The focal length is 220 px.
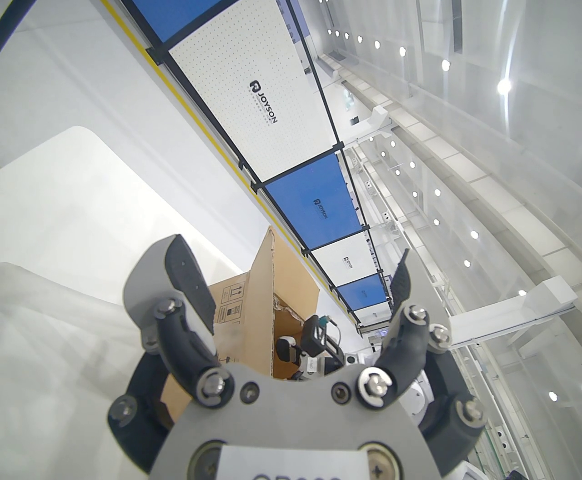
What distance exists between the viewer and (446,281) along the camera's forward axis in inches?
291.97

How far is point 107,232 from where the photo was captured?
34.1 cm

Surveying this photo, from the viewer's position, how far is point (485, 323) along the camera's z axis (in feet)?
18.21

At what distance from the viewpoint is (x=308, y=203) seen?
2881mm

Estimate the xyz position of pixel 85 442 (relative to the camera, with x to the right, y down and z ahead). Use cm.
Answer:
(-25.1, 24.0, 22.5)

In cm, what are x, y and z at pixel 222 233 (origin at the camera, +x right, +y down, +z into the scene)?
(-60.1, -5.2, 172.7)

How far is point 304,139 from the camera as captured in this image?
228.1 cm

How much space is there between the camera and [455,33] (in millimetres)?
6051

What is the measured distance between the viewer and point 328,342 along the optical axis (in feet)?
1.27

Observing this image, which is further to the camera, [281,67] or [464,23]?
[464,23]

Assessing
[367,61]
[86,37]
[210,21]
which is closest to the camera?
[86,37]

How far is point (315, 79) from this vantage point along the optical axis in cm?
190.3

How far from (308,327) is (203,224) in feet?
4.52

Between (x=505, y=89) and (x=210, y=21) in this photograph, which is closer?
(x=210, y=21)

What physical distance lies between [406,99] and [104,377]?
11356mm

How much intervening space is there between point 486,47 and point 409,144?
370.1cm

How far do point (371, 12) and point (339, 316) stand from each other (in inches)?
488.60

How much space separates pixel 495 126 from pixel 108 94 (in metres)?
8.58

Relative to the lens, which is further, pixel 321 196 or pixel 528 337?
pixel 528 337

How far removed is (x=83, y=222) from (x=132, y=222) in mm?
79

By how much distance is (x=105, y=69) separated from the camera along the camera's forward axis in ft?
3.84

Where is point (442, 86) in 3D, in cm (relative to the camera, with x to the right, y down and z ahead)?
(497.1, -531.6, 709.7)

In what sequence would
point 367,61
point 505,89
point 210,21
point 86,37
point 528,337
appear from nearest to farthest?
1. point 86,37
2. point 210,21
3. point 505,89
4. point 528,337
5. point 367,61
